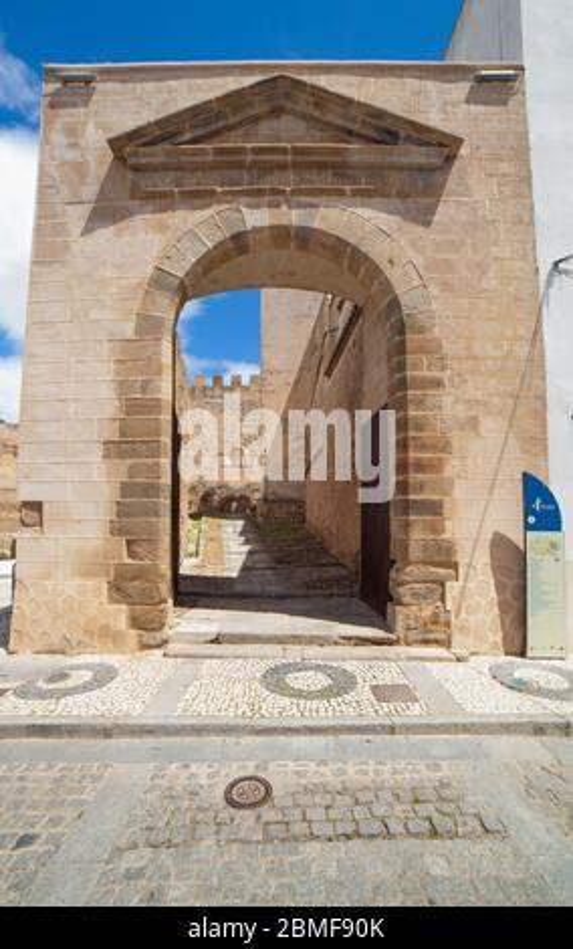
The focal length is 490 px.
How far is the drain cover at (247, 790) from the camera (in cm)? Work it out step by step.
Edge pixels: (223, 792), (272, 792)
Real size ≈ 27.3 cm
Size in the image = 272 - 223 = 49 px
Depth = focal length × real size / size in the image = 490 × 27.3 / 49 = 273.0 cm
